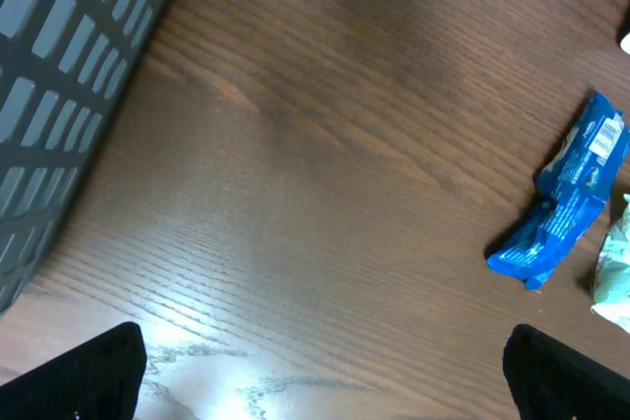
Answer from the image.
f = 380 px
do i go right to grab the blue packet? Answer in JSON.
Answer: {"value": true}
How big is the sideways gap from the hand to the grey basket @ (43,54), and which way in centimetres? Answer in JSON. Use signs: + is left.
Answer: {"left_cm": 12.1}
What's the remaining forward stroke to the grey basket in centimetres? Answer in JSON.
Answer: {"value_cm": 10.7}
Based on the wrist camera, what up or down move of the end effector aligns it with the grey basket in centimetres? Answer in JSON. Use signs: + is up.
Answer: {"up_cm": 6.2}
